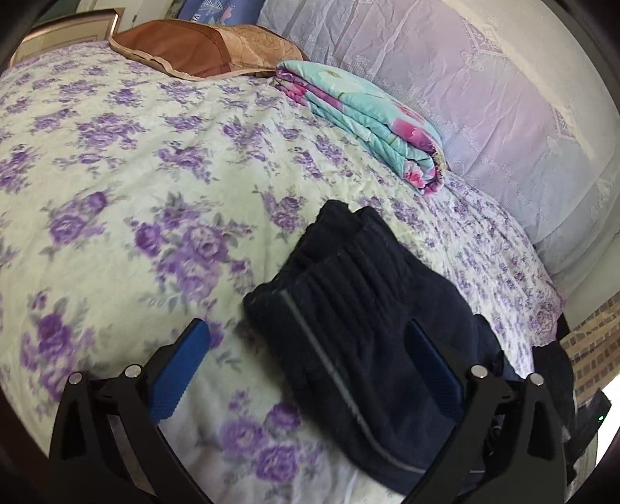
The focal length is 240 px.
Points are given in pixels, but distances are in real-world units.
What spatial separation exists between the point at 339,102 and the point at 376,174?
0.20m

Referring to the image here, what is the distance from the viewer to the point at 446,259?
0.34 m

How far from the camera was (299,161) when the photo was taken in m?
0.25

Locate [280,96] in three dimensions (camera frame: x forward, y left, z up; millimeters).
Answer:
(378, 49, 300)

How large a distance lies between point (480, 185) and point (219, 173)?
909mm

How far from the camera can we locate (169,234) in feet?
0.38

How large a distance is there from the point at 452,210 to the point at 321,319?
2.353 feet

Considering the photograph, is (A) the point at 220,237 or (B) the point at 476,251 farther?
(B) the point at 476,251

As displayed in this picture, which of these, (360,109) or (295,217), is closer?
(295,217)

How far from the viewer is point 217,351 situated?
0.10 meters

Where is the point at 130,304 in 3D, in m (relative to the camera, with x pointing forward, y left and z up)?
(0.081, 0.077, -0.022)

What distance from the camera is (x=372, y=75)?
63.7 cm

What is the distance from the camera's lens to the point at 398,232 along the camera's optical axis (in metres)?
0.28

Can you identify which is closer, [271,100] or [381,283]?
[381,283]

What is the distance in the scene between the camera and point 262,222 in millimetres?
164

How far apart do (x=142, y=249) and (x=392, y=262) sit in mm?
135

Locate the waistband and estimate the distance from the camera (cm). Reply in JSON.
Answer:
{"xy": [349, 264], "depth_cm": 11.5}

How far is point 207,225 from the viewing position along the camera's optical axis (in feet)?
0.44
